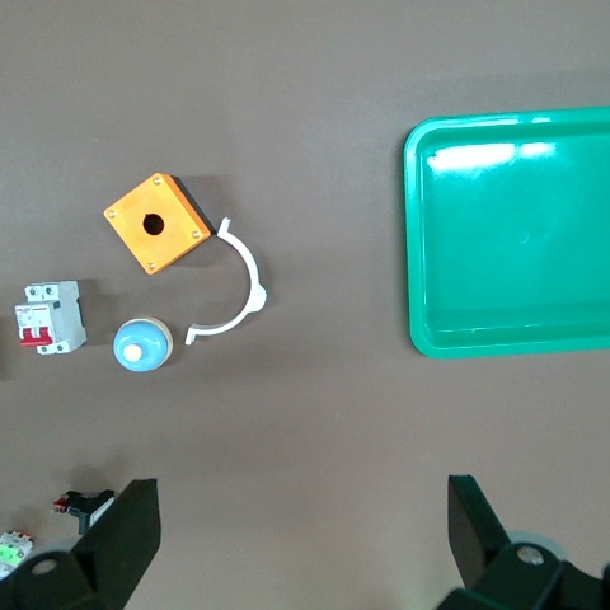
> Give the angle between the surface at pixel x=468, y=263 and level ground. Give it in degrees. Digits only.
0
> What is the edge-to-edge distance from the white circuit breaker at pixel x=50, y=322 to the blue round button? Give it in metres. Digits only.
0.039
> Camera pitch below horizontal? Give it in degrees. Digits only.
77
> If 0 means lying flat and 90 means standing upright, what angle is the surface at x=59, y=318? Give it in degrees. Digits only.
87
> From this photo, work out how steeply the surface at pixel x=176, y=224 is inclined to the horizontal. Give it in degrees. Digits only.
2
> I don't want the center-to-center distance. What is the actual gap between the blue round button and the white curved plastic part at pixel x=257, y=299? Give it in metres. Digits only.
0.016
